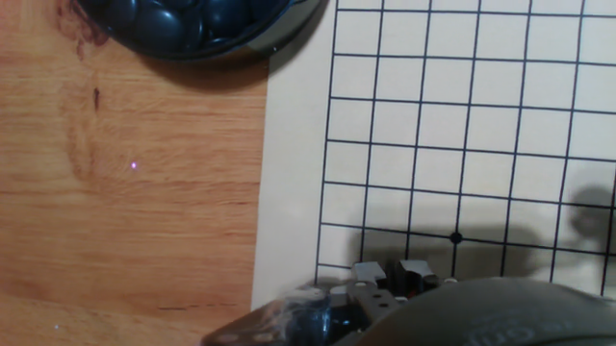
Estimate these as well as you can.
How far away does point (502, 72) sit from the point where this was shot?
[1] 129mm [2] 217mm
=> [2]
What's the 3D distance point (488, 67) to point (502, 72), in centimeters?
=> 0.7cm
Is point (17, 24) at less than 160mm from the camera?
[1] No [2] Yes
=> [1]
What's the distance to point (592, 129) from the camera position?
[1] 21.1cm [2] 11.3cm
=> [1]
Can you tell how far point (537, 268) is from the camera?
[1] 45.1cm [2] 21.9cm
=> [2]
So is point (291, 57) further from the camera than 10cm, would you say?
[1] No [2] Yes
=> [2]
